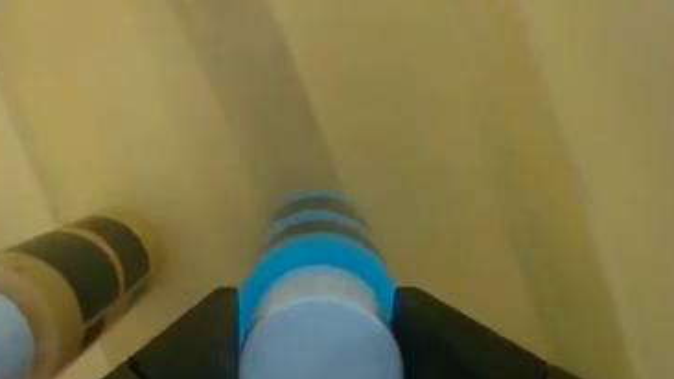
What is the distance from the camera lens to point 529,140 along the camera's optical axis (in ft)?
0.630

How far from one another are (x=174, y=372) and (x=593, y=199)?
16.1cm

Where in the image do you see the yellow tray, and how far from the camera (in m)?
(564,142), 0.192 m

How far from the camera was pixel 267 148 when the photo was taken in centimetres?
19.3

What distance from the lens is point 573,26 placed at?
0.618 feet

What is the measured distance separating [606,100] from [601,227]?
3.9 cm

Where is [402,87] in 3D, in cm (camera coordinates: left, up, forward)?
(-2.0, 3.2, 19.1)

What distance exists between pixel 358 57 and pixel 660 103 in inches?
3.61

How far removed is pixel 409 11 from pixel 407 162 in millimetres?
47

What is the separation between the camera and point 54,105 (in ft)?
0.630

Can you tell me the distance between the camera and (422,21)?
0.618 feet

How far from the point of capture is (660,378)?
199 mm

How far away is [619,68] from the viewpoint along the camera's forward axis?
189mm

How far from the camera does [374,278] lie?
0.114 meters

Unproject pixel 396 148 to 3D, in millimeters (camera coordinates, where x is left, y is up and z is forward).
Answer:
(-18, 13, 193)

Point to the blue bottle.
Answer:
(315, 328)
